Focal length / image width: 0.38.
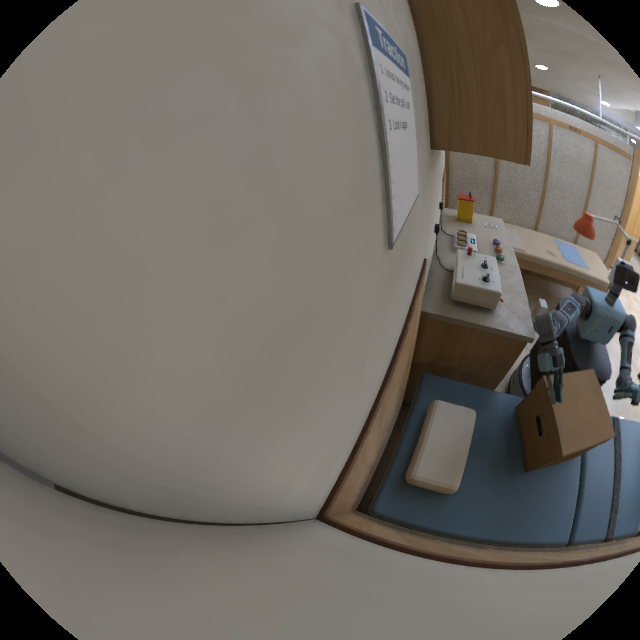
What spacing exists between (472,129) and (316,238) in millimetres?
722

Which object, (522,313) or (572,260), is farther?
(572,260)

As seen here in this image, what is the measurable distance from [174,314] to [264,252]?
0.044 meters

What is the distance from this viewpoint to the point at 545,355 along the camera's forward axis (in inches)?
18.60

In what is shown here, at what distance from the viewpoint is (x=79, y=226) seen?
32 millimetres

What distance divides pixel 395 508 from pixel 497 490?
0.391m

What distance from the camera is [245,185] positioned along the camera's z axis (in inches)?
2.90

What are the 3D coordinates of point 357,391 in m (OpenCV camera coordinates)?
(0.045, 0.086, 0.281)

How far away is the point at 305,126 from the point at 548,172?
9.133ft

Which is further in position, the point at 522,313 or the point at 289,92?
the point at 522,313

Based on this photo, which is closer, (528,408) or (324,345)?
(324,345)

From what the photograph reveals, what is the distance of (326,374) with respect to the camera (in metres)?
0.179

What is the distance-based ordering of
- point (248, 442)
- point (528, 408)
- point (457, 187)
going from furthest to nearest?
point (457, 187), point (528, 408), point (248, 442)

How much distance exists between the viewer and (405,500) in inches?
24.86

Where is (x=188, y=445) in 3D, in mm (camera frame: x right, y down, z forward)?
(-50, 48, 74)

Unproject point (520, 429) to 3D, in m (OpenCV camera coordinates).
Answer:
(0.805, 0.440, 0.663)

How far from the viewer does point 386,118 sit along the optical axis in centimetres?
16.3

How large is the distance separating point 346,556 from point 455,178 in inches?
107.61

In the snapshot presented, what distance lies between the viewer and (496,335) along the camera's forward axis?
2.475ft

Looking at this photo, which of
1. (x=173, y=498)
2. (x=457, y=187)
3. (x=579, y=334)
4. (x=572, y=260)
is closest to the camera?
(x=173, y=498)

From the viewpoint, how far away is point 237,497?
0.349ft

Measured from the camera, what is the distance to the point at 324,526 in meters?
0.252

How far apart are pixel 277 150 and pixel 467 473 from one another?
3.279 feet
